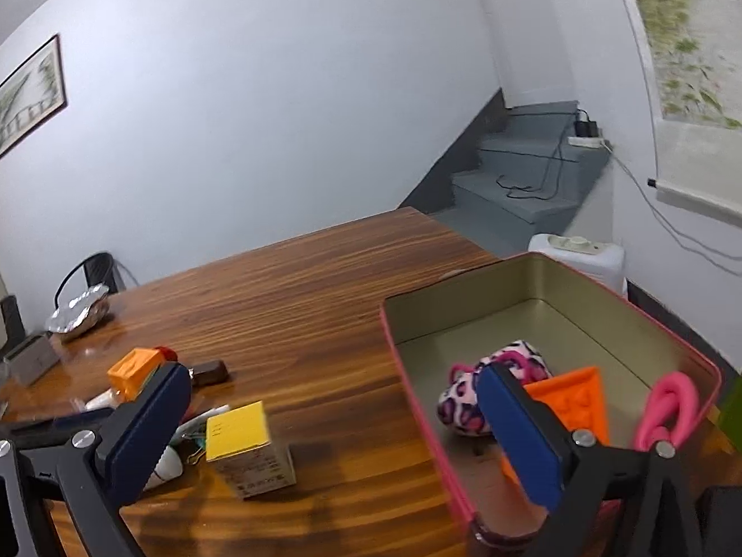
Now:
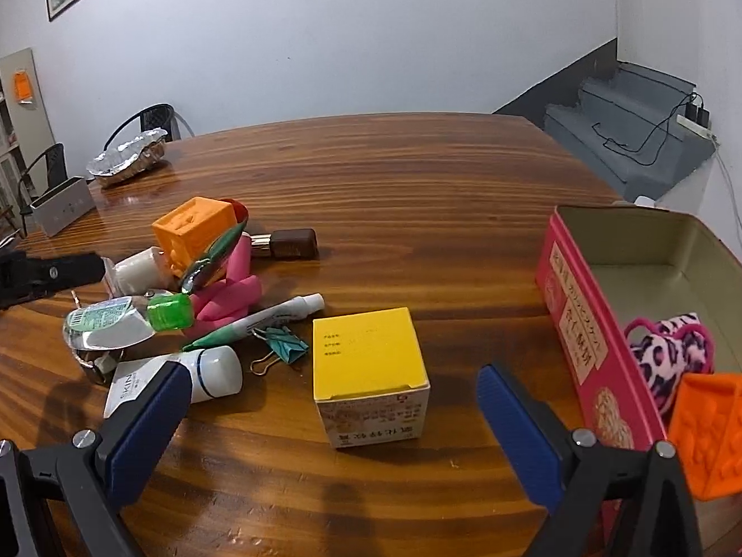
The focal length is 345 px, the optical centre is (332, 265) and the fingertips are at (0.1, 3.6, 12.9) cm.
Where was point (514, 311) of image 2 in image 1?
[371, 386]
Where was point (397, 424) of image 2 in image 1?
[269, 473]
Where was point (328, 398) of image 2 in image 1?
[214, 458]
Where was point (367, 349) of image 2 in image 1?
[236, 427]
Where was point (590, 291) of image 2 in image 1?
[400, 361]
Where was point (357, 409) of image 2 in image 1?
[235, 463]
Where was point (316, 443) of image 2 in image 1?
[231, 498]
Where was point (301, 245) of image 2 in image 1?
[215, 373]
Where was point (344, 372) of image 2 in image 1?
[223, 443]
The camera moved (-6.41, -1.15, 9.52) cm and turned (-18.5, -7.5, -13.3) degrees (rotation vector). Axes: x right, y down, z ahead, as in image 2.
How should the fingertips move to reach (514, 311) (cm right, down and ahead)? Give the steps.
Same point in image 1: (371, 386)
Lens distortion: too large to triangulate
Depth by eye ≈ 21.0 cm
Right of the camera ≈ 12.4 cm
Down from the camera ≈ 3.1 cm
Offset = (right, down, depth) − fingertips = (12.4, 3.1, 21.0) − (0.1, 3.6, 12.9) = (12.3, -0.5, 8.1) cm
Between the fingers? no
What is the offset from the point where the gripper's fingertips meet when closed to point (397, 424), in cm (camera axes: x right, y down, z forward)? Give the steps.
Same point in image 1: (269, 473)
Lens distortion: too large to triangulate
Depth by eye ≈ 13.8 cm
Right of the camera ≈ 2.9 cm
Down from the camera ≈ 7.0 cm
Offset = (right, down, depth) − fingertips = (2.9, 7.0, 13.8) − (0.1, 3.6, 12.9) = (2.8, 3.4, 0.9) cm
Between the fingers? no
